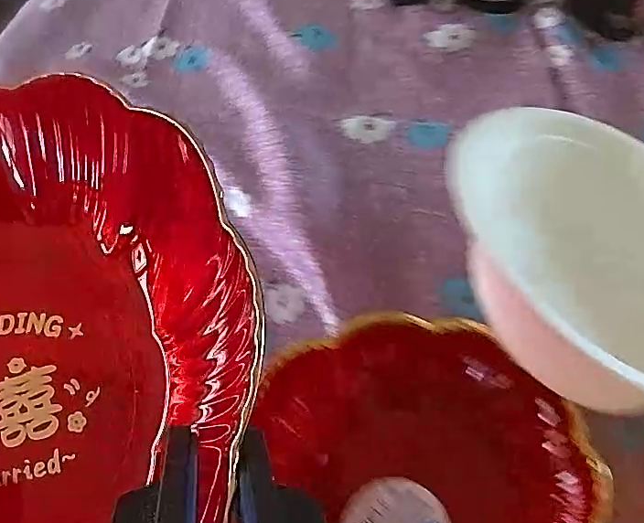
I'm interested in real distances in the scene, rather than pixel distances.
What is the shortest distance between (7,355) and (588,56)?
34.8 cm

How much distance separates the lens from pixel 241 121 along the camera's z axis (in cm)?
30.6

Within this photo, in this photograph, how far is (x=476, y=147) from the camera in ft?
0.73

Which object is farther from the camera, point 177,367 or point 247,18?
point 247,18

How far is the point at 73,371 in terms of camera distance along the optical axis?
161mm

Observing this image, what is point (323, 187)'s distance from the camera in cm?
27.9

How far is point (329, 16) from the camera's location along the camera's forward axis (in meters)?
0.35

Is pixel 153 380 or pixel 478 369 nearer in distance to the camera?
pixel 153 380

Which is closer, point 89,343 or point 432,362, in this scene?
point 89,343

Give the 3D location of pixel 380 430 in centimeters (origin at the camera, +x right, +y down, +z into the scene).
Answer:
(2.6, 6.9, 22.6)

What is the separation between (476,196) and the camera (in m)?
0.23

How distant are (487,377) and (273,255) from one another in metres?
0.12

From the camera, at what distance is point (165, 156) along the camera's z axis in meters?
0.17

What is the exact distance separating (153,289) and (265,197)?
0.381ft

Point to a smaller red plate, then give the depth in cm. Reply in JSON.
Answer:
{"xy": [423, 470], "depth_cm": 21.8}

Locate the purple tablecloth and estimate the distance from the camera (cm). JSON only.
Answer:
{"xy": [305, 104], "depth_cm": 30.9}

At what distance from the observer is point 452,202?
27.4 centimetres

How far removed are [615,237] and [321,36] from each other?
0.21m

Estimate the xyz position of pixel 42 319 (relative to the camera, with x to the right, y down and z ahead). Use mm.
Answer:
(-92, 19, 169)

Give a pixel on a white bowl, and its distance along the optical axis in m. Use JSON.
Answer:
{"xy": [606, 260], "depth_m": 0.242}
